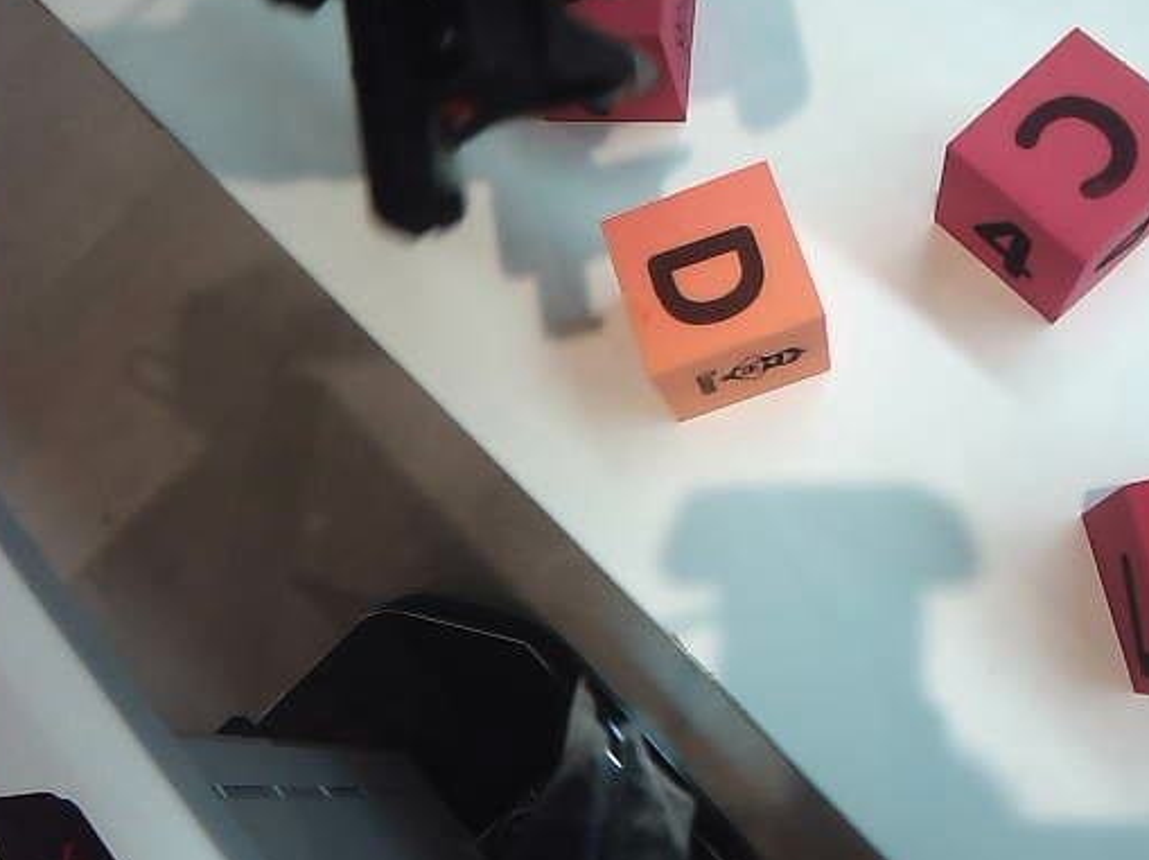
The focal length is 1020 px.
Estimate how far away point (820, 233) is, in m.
0.336
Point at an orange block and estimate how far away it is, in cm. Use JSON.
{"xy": [725, 310], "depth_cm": 27.9}
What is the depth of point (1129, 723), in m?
0.282
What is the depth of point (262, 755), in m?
0.683
